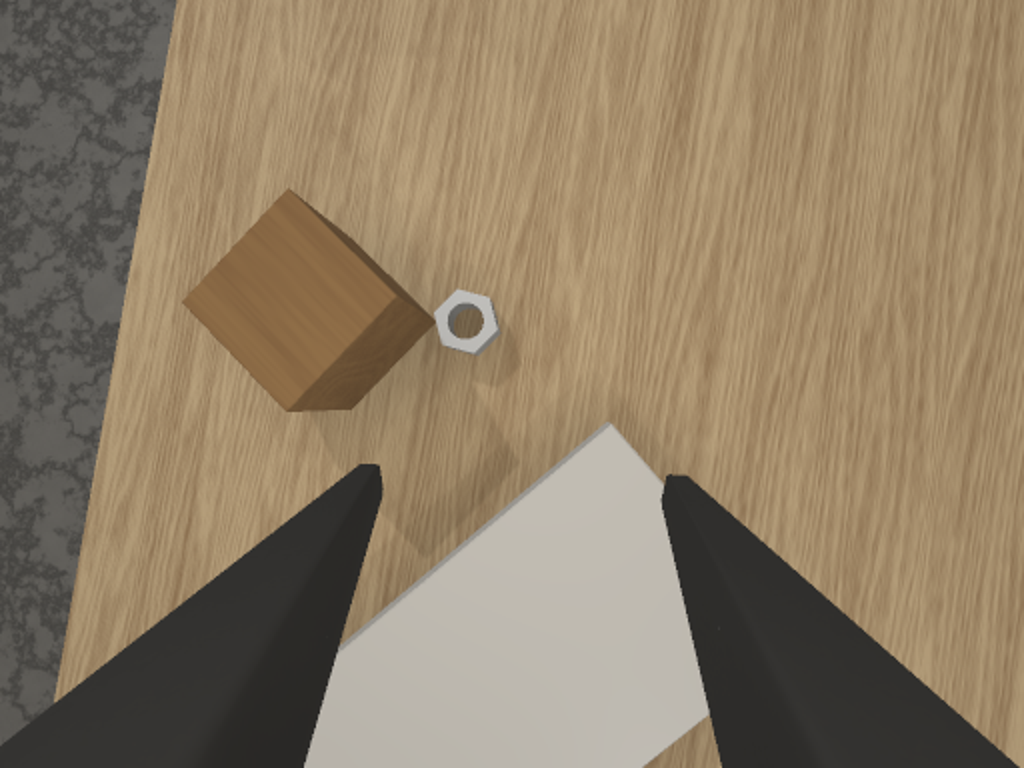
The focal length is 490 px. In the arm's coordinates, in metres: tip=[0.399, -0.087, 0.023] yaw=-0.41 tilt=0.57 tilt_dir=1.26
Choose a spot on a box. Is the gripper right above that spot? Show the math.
Box: at (529, 639)
Spot straight below the gripper: (540, 439)
Gap right in the picture: about -0.002 m
Gap up in the picture: about -0.081 m
Picture right, in the arm's axes = (cos(yaw), sin(yaw)) = (cos(-0.41), sin(-0.41)) = (0.917, -0.399)
Picture up, in the arm's axes = (-sin(yaw), cos(yaw)) = (0.399, 0.917)
Move = gap right * picture right + gap up * picture up = -0.002 * (0.917, -0.399) + (-0.081) * (0.399, 0.917) = (-0.034, -0.073) m
New position = tip + move = (0.399, -0.087) + (-0.034, -0.073) = (0.365, -0.160) m
Distance to move = sqrt((-0.034)^2 + (-0.073)^2) = 0.081 m
Lined up (within 0.02 m)? 0.081 >= 0.02, so no
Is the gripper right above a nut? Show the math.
Nut: at (451, 315)
Spot straight below the gripper: (540, 439)
Gap right in the picture: about -0.041 m
Gap up in the picture: about 0.055 m
Picture right, in the arm's axes = (cos(yaw), sin(yaw)) = (cos(-0.41), sin(-0.41)) = (0.917, -0.399)
Picture up, in the arm's axes = (-sin(yaw), cos(yaw)) = (0.399, 0.917)
Move = gap right * picture right + gap up * picture up = -0.041 * (0.917, -0.399) + 0.055 * (0.399, 0.917) = (-0.016, 0.067) m
New position = tip + move = (0.399, -0.087) + (-0.016, 0.067) = (0.383, -0.020) m
Distance to move = sqrt((-0.016)^2 + 0.067^2) = 0.069 m
Lined up (within 0.02 m)? 0.069 >= 0.02, so no
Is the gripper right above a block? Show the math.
Block: at (307, 311)
Spot straight below the gripper: (540, 439)
Gap right in the picture: about -0.084 m
Gap up in the picture: about 0.047 m
Picture right, in the arm's axes = (cos(yaw), sin(yaw)) = (cos(-0.41), sin(-0.41)) = (0.917, -0.399)
Picture up, in the arm's axes = (-sin(yaw), cos(yaw)) = (0.399, 0.917)
Move = gap right * picture right + gap up * picture up = -0.084 * (0.917, -0.399) + 0.047 * (0.399, 0.917) = (-0.058, 0.077) m
New position = tip + move = (0.399, -0.087) + (-0.058, 0.077) = (0.341, -0.010) m
Distance to move = sqrt((-0.058)^2 + 0.077^2) = 0.096 m
Lined up (within 0.02 m)? 0.096 >= 0.02, so no
